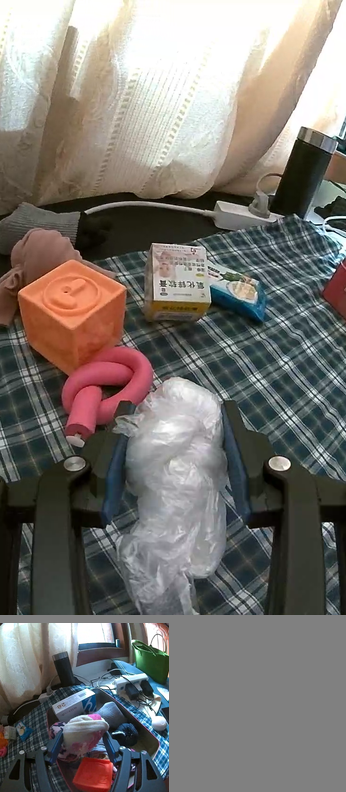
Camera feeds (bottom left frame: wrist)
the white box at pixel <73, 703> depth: 7 inches
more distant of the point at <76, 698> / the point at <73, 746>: The point at <76, 698>
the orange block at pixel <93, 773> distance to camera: 3 inches
